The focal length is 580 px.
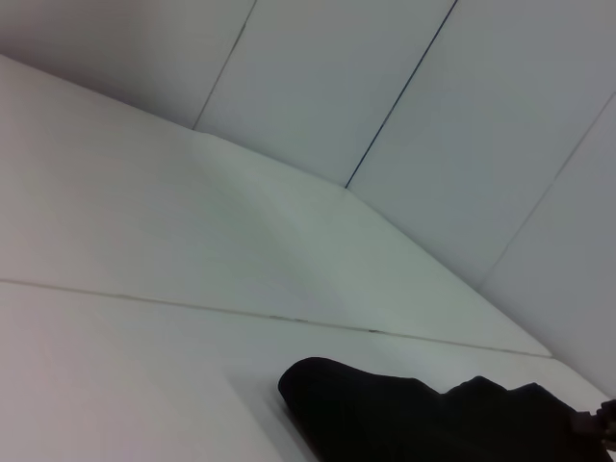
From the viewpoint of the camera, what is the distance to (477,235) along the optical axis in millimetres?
1035

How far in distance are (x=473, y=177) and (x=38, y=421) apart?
2.997ft

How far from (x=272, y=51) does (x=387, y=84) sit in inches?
10.25

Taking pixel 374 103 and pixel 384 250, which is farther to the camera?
pixel 374 103

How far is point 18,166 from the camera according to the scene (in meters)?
0.506

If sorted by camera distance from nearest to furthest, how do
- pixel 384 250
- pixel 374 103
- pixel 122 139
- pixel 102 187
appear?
1. pixel 102 187
2. pixel 122 139
3. pixel 384 250
4. pixel 374 103

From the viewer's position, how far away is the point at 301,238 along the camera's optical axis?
0.756 metres

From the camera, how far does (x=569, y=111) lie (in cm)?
95.8

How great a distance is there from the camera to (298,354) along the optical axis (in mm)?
464

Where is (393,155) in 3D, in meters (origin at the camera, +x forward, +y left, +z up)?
(1.177, -0.184, 0.159)

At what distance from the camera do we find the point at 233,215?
0.693 metres

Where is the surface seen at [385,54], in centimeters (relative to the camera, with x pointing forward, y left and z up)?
(112.2, -16.0, 34.4)

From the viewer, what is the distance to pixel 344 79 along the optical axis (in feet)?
3.638

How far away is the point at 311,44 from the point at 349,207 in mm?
300

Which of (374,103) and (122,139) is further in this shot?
(374,103)

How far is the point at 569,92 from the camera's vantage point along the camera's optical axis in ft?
3.155

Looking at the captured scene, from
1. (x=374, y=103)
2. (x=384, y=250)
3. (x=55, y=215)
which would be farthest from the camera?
(x=374, y=103)

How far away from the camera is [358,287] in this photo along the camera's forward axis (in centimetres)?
69.9

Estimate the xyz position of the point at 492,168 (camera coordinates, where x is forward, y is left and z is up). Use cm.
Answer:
(103.3, -33.5, 11.5)

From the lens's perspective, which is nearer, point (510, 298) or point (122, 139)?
point (122, 139)

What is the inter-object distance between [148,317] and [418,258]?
68.5 centimetres

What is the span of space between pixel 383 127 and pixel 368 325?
686 millimetres

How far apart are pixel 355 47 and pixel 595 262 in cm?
55.2
